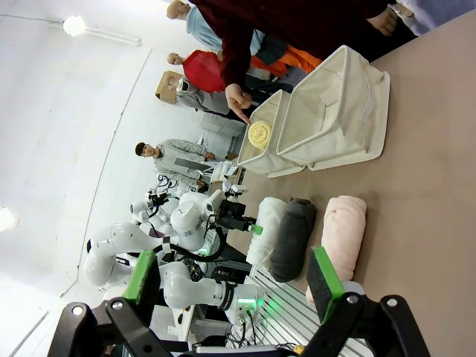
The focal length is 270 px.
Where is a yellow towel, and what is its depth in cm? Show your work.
Position in the image: (260, 129)
Opposite edges: (254, 146), (264, 121)
Apparent span = sqrt((264 - 254)**2 + (146 - 121)**2) = 27 px
Actual span ~ 8.0 cm
Distance = focal length * actual span / apparent span = 270 * 8.0 / 27 = 80.0 cm
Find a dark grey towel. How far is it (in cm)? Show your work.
Position in the image: (296, 226)
Opposite edges: (281, 281), (304, 199)
Apparent span = sqrt((304 - 281)**2 + (281 - 199)**2) = 85 px
Actual span ~ 20.8 cm
Distance = focal length * actual span / apparent span = 270 * 20.8 / 85 = 66.1 cm
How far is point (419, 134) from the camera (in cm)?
40.8
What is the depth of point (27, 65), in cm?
360.2
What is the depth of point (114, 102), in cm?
424.5
